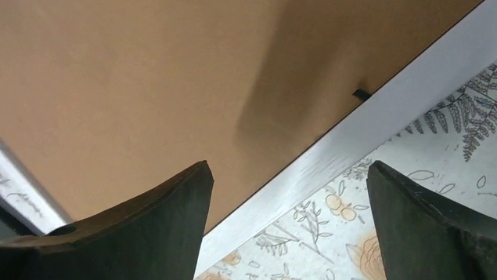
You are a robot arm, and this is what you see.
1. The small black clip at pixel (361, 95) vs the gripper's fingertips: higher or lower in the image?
higher
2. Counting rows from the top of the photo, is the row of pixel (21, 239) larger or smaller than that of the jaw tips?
larger
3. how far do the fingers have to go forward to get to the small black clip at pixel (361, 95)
19 millimeters
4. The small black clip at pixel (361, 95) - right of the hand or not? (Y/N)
Y
